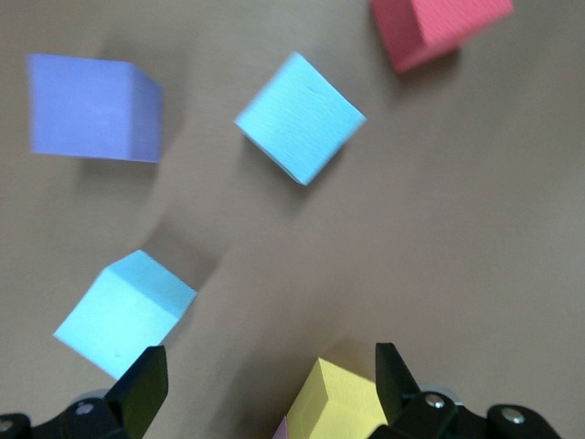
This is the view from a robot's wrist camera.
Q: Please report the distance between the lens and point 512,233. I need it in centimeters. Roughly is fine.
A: 31 cm
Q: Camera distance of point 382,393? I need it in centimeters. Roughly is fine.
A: 14 cm
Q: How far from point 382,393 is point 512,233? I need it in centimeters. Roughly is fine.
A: 24 cm
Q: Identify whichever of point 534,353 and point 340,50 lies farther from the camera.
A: Point 534,353
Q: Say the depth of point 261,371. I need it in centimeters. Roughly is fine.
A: 31 cm
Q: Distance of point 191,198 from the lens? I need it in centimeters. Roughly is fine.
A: 29 cm
